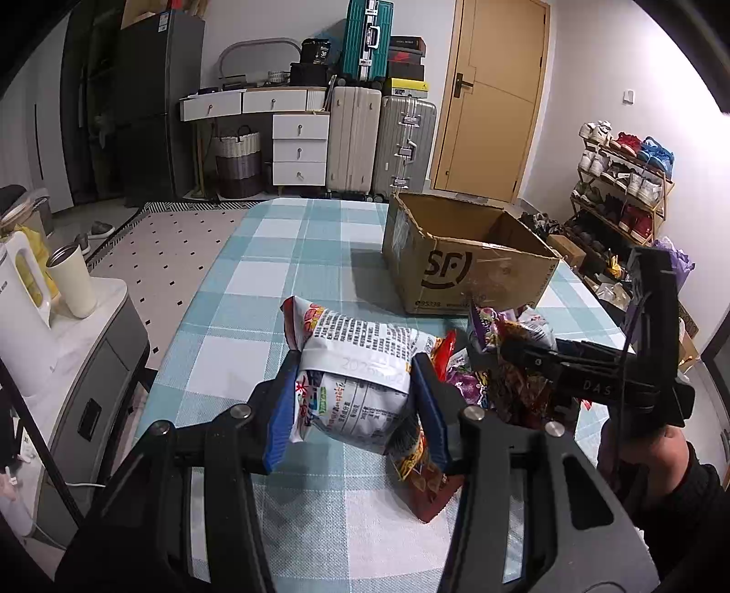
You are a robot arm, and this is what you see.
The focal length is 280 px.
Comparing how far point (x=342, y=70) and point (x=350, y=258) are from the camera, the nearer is point (x=350, y=258).
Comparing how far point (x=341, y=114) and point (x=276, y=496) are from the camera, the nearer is point (x=276, y=496).
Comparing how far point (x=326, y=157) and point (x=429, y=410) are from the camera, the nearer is point (x=429, y=410).
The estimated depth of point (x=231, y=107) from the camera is 155 cm.
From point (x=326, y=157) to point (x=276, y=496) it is 210 cm.
